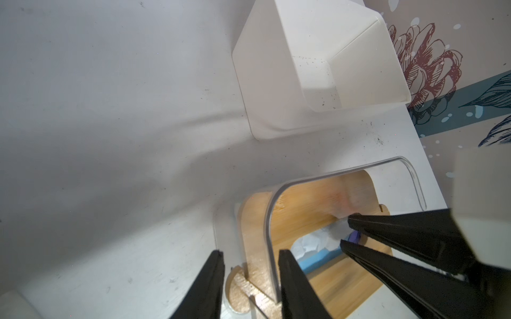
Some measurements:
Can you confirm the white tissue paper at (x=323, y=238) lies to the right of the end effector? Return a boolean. true
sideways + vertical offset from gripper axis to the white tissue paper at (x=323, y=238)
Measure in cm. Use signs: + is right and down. (6.4, 4.6)
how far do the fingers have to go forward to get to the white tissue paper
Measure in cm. 4.9
